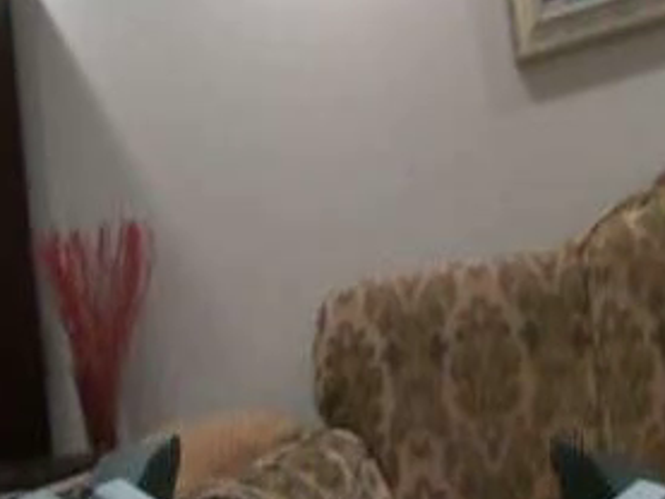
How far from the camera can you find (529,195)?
2.282 metres

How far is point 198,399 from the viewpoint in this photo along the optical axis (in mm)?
2630

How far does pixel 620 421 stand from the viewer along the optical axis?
1.859 m

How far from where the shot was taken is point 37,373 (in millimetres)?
2811

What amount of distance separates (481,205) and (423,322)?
0.409m

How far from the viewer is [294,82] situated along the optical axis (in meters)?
2.543

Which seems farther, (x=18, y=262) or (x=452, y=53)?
(x=18, y=262)

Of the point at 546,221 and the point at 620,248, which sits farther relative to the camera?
the point at 546,221

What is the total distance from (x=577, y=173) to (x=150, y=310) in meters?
1.445

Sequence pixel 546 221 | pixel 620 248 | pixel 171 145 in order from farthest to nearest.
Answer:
pixel 171 145
pixel 546 221
pixel 620 248

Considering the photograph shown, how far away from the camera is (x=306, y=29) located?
8.298 feet

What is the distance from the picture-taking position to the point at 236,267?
8.516 ft

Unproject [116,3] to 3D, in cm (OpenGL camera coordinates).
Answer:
(-77.9, 66.5, -277.8)

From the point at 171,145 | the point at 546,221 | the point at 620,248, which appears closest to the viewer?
the point at 620,248

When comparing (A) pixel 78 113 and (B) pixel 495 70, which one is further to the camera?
(A) pixel 78 113

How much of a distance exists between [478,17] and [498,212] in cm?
44.4

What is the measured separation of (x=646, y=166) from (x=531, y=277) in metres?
0.468

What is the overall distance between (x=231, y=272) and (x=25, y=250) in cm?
81.6

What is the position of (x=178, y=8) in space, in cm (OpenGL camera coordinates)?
(-53.6, 63.1, -269.3)

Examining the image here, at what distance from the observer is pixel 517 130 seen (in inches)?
90.39

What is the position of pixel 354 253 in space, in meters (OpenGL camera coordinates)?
(0.066, -0.007, -2.459)

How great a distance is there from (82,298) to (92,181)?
0.389 meters

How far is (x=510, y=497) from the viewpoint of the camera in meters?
1.900
